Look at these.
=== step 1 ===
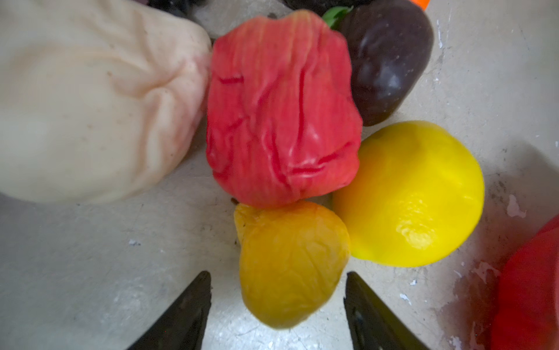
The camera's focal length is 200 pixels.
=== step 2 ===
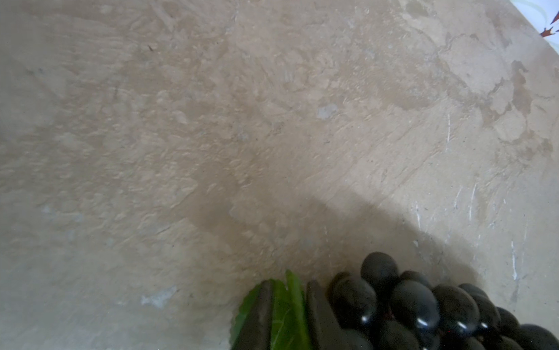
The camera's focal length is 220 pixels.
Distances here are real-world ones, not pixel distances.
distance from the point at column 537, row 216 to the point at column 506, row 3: 18.5cm
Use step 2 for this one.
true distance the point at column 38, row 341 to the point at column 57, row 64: 10.0cm
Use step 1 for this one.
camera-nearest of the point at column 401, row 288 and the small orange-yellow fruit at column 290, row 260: the small orange-yellow fruit at column 290, row 260
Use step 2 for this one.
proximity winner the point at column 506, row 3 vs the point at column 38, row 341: the point at column 38, row 341
